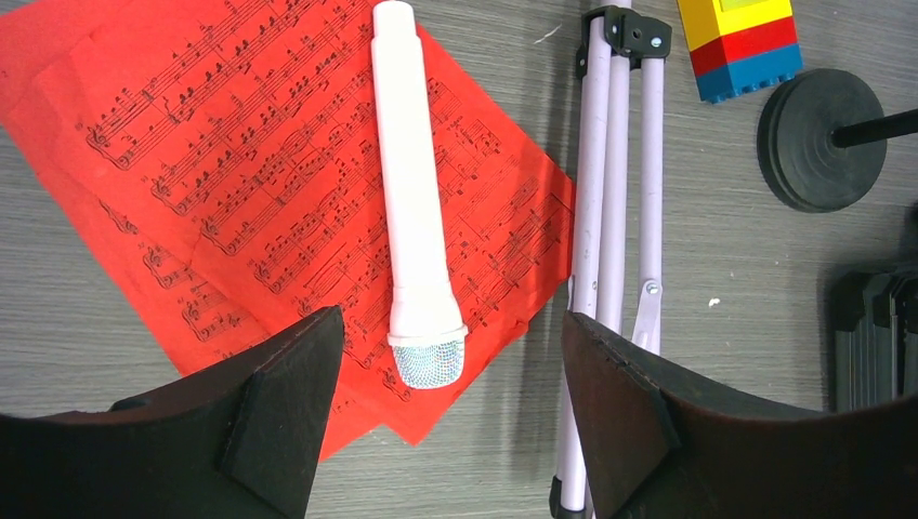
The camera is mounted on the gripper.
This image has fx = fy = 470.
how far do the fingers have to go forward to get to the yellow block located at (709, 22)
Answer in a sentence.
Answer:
The gripper's remaining advance to be level with the yellow block located at (709, 22) is 25.5 cm.
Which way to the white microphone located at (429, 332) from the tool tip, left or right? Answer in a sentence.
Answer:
In the photo, the white microphone located at (429, 332) is found to the left of the gripper.
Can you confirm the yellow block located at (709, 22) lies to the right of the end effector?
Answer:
yes
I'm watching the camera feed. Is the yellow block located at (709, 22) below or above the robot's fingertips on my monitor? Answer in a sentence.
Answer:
The yellow block located at (709, 22) appears above the robot's fingertips in the frame.
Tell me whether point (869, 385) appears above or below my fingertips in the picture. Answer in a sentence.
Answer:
Point (869, 385) appears below the fingertips in the picture.
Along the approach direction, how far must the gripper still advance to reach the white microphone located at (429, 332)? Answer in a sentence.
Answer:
For the fingertips to be even with the white microphone located at (429, 332), the arm must advance 6.1 cm.
